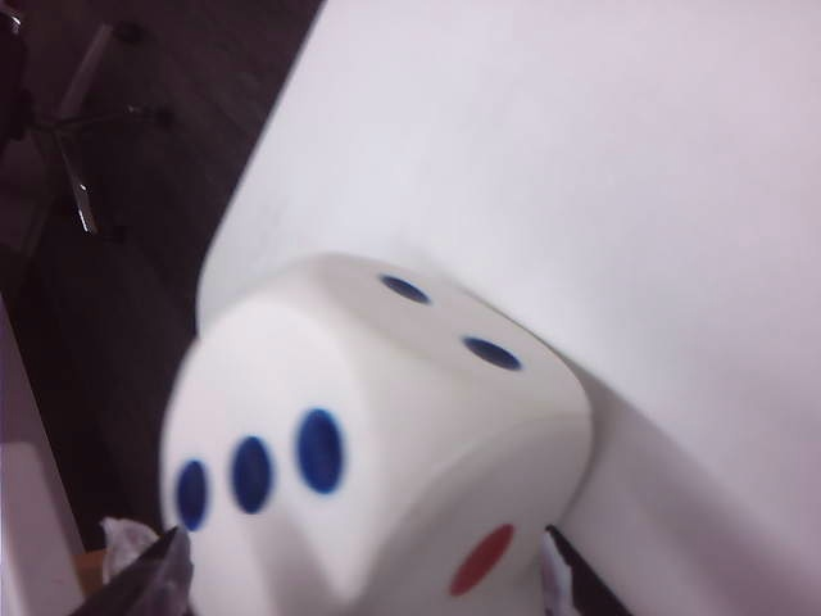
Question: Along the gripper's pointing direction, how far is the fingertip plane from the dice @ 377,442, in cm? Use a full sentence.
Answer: Measured along the approach axis, the fingertips are short of the dice @ 377,442 by 1.2 centimetres.

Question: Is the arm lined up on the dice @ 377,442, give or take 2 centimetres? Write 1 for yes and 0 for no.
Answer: 1

